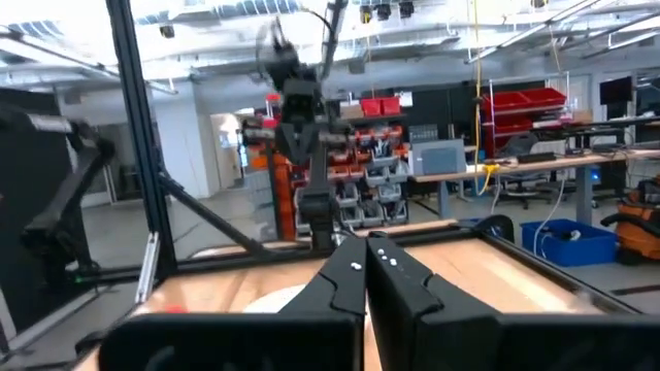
The range from the camera to the spot at pixel (141, 328) is 0.03m.
The spot at pixel (573, 54) has a depth from the camera of 4.39m.
The camera's distance to the spot at pixel (416, 103) comes out to 3.71m.
Of the spot at pixel (73, 100) and the spot at pixel (426, 275), the camera is farther from the spot at pixel (73, 100).
